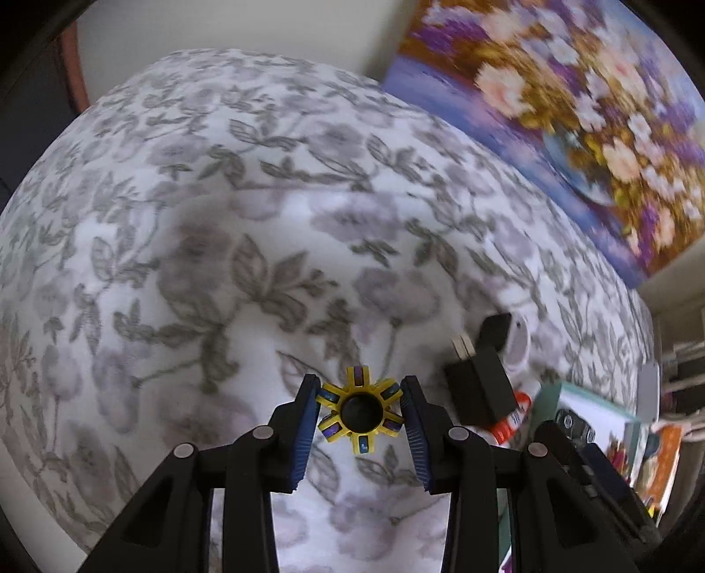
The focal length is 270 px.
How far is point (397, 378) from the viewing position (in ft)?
0.606

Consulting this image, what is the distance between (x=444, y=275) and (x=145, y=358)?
242mm

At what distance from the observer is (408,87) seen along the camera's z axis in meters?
0.279

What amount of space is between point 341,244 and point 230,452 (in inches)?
6.68

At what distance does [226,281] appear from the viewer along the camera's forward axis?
175 mm

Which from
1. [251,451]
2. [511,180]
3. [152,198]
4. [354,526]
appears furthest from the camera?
[511,180]

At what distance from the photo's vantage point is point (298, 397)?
0.096 metres

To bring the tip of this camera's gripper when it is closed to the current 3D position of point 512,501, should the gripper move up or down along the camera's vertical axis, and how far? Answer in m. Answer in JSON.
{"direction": "down", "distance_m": 0.022}

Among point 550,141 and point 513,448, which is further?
point 550,141

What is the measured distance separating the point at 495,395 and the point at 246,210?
0.226 meters

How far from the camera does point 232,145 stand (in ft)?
0.693

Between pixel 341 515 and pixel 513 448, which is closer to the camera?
pixel 341 515

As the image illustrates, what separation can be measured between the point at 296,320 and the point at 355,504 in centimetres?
13.6

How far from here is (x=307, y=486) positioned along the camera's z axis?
5.85 inches

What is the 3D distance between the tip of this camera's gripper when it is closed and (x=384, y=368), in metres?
0.058

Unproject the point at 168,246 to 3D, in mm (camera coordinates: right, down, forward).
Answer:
(-147, -50, 170)

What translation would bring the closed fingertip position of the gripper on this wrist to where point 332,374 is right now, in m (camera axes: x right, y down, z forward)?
(-0.016, 0.008, 0.045)

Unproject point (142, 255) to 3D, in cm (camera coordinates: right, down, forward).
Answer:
(-17.1, -4.3, 16.2)

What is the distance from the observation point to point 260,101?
0.240 metres

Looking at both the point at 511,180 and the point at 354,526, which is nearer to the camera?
the point at 354,526

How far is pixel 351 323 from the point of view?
189 millimetres

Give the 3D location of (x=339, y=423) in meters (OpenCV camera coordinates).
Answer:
(-0.007, 0.048, 0.108)

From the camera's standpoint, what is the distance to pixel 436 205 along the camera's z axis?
0.730ft

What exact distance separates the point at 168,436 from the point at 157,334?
7.1 centimetres

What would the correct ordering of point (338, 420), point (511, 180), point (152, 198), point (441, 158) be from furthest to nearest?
point (511, 180)
point (441, 158)
point (152, 198)
point (338, 420)

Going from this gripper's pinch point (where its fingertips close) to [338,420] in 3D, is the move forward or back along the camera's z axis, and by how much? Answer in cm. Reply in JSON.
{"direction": "back", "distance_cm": 2.4}

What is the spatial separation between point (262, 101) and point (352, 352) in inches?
12.10
